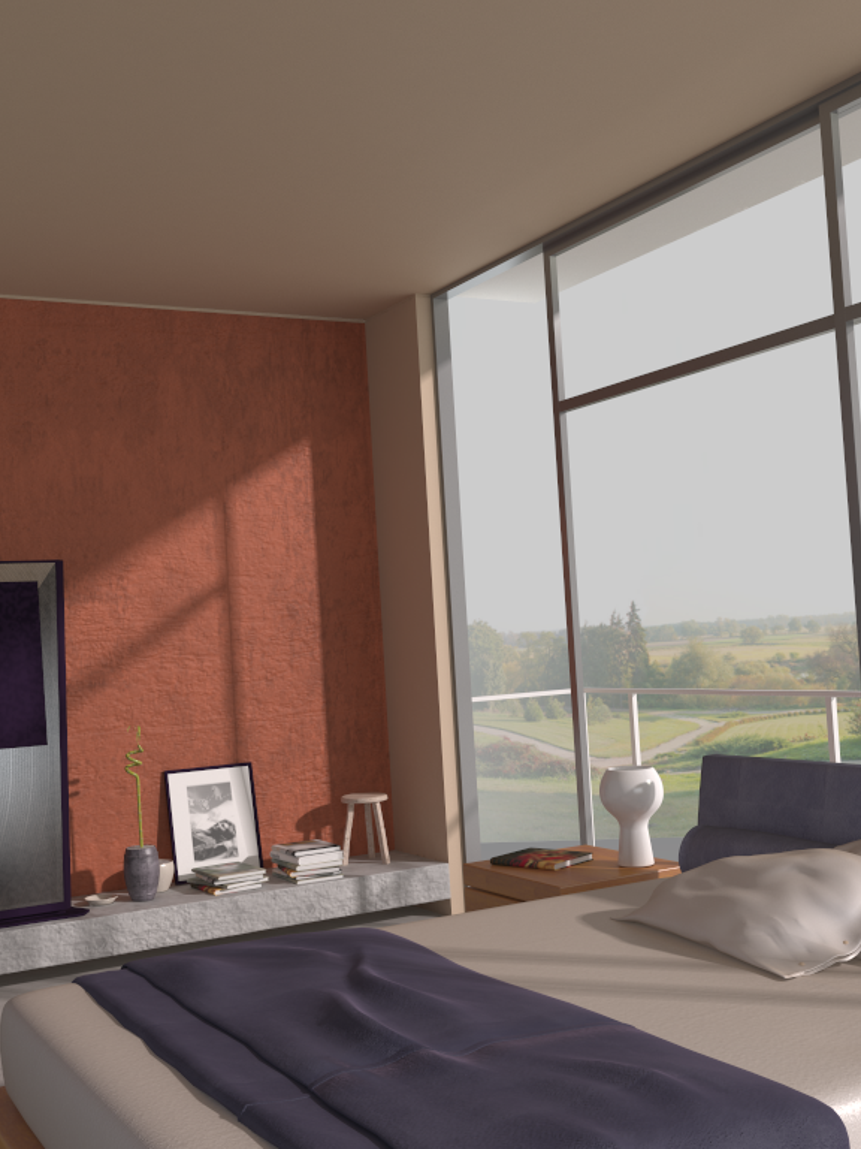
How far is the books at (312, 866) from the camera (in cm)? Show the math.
Opposite edges: (279, 868), (342, 864)
True size ~ 30.8 cm
Size in pixels = sqrt((342 - 279)**2 + (868 - 864)**2) = 63 px
Focal length ~ 1330 px
Distance = focal length * true size / size in pixels = 1330 * 30.8 / 63 = 650.2 cm
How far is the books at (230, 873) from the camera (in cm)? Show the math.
Opposite edges: (188, 877), (265, 873)
True size ~ 36.8 cm
Size in pixels = sqrt((265 - 188)**2 + (877 - 873)**2) = 77 px
Distance = focal length * true size / size in pixels = 1330 * 36.8 / 77 = 635.6 cm
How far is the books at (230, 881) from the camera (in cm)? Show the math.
Opposite edges: (195, 884), (266, 878)
True size ~ 34.2 cm
Size in pixels = sqrt((266 - 195)**2 + (884 - 878)**2) = 71 px
Distance = focal length * true size / size in pixels = 1330 * 34.2 / 71 = 640.6 cm
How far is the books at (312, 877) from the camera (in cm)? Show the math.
Opposite edges: (272, 876), (343, 876)
True size ~ 34.7 cm
Size in pixels = 343 - 272 = 71 px
Distance = focal length * true size / size in pixels = 1330 * 34.7 / 71 = 650.0 cm
